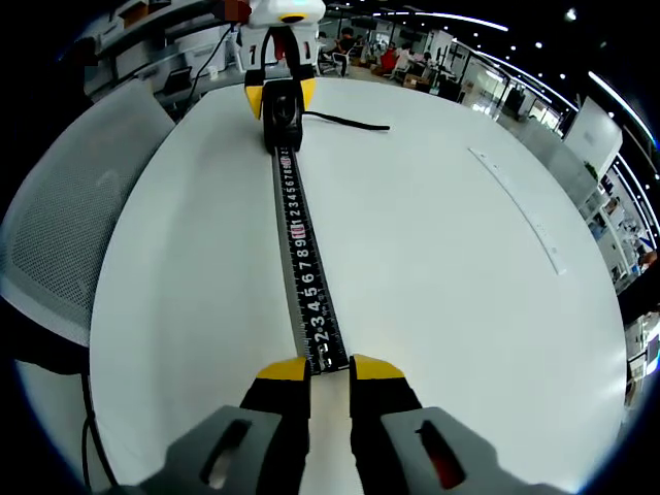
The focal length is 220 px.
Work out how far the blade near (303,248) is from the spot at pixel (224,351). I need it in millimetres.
It's about 94 millimetres.
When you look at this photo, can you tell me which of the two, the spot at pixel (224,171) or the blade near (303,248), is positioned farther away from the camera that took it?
the spot at pixel (224,171)
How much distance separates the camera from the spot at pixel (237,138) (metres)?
About 0.261 metres.
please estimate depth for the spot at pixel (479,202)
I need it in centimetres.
The depth is 24.3 centimetres.
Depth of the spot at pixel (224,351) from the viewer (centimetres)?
That's 12.2 centimetres.
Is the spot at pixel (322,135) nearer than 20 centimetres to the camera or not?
no
